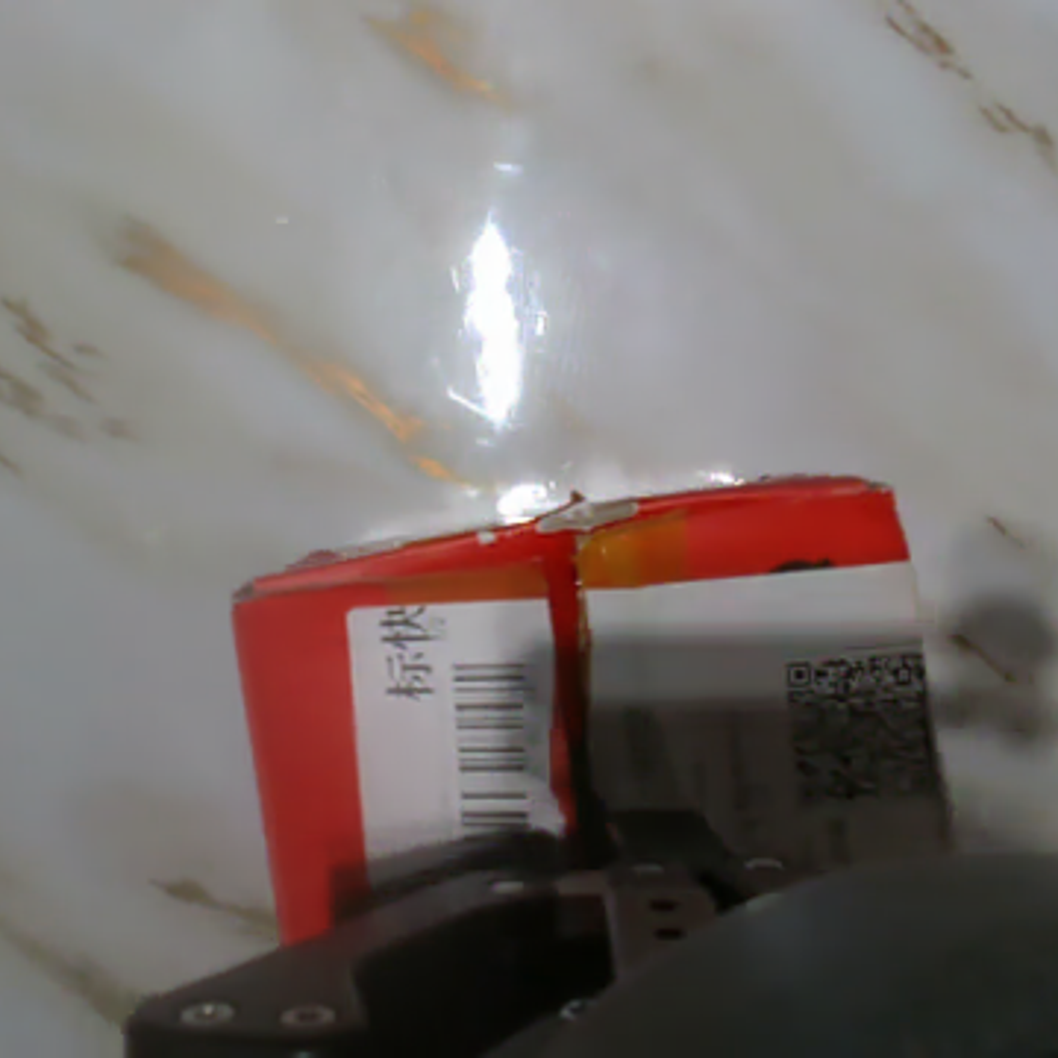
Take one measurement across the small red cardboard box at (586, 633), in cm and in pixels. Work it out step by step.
True size ≈ 12.5 cm
Edge pixels: (258, 767), (895, 508)
Size in the image = √((895 - 258)² + (767 - 508)²) = 688 px
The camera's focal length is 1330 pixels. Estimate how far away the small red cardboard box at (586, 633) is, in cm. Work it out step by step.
Distance from the camera = focal length × true size / size in the image = 1330 × 12.5 / 688 = 24.2 cm
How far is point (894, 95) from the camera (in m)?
0.369
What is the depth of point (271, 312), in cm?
38.2
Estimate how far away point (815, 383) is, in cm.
37.5
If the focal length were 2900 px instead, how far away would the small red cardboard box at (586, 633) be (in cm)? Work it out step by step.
Distance from the camera = focal length × true size / size in the image = 2900 × 12.5 / 688 = 52.7 cm
